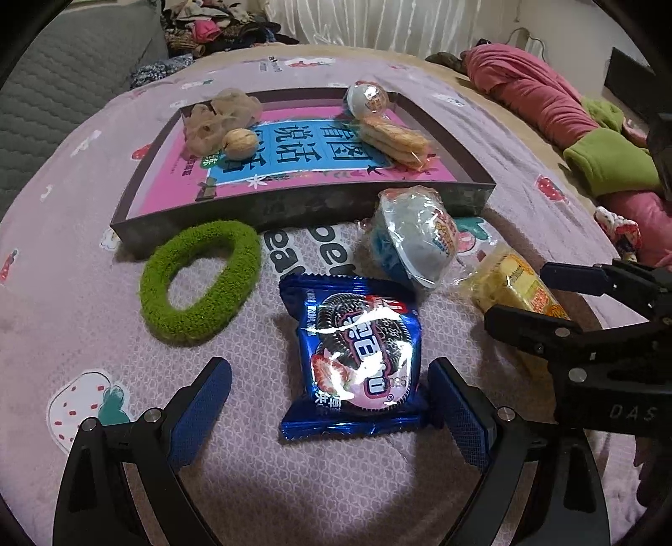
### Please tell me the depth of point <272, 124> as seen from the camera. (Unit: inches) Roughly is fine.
Approx. 10in

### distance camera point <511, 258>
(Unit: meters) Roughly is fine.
Approx. 0.13m

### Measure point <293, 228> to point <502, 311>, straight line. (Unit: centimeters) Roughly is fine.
Approx. 14cm

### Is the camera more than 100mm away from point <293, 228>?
Yes

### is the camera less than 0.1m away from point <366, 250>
No

